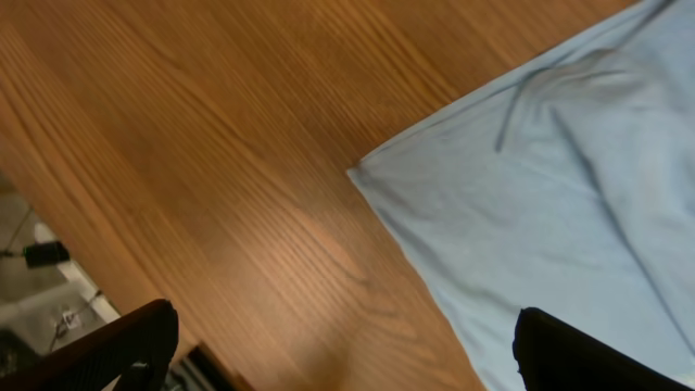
For alignment with the blue cloth located at [529, 191], would you move the gripper left or right?

right

How far ahead of your fingertips is the blue cloth located at [529, 191], counting only the way the gripper faces?

~7.1 in

